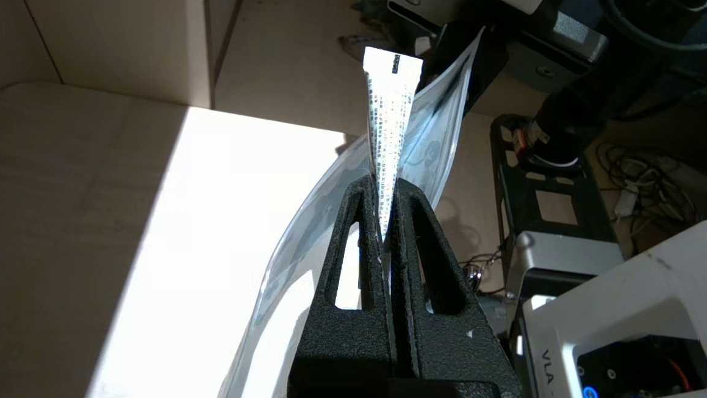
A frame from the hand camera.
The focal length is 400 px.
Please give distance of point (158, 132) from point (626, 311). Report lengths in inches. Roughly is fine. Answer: 17 in
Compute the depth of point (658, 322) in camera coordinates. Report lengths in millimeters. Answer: 324 mm
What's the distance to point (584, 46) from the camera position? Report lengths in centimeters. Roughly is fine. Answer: 21 cm
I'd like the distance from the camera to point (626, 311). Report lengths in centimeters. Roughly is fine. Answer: 33 cm
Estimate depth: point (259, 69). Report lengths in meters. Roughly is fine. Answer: 1.53 m
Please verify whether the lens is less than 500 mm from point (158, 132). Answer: yes
